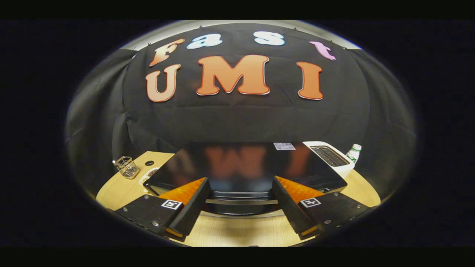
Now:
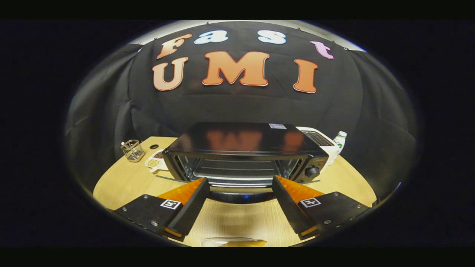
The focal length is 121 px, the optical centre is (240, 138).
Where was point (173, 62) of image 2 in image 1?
[165, 70]
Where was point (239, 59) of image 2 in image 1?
[235, 64]
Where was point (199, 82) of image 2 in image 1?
[194, 92]
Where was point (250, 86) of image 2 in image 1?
[250, 95]
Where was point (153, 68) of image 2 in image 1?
[146, 77]
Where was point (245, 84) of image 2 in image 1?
[244, 93]
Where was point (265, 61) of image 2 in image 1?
[265, 65]
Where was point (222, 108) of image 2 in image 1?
[220, 120]
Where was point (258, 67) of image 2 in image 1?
[257, 73]
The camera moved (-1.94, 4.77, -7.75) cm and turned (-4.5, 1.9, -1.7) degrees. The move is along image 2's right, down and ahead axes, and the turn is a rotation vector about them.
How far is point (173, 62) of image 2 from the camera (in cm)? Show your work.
Match in image 1: (165, 70)
Lens distortion: too large to triangulate
Depth by eye ≈ 60.1 cm
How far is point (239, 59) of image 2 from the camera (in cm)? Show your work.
Match in image 1: (235, 64)
Lens distortion: too large to triangulate
Depth by eye ≈ 60.5 cm
